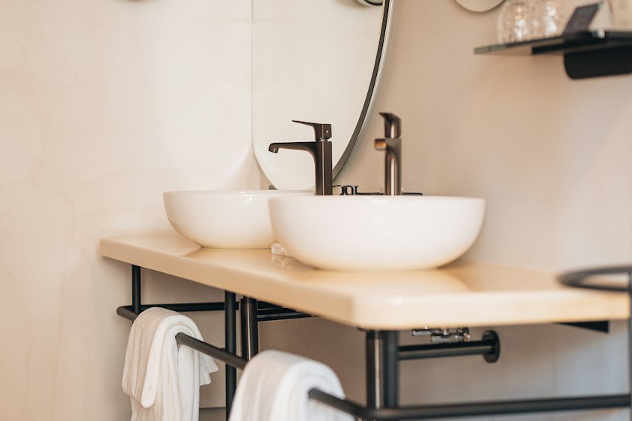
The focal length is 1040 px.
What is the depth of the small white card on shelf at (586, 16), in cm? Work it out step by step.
Endpoints: (562, 29), (611, 22)
Actual size ≈ 7.7 cm
Size in the image = sqrt((611 - 562)^2 + (29 - 22)^2) = 49 px
Distance = focal length * actual size / size in the image = 1040 * 7.7 / 49 = 163.4 cm
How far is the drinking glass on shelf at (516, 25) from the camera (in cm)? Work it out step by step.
Endpoints: (513, 1), (513, 42)
Actual size ≈ 6.8 cm
Size in the image = 42 - 1 = 41 px
Distance = focal length * actual size / size in the image = 1040 * 6.8 / 41 = 172.5 cm
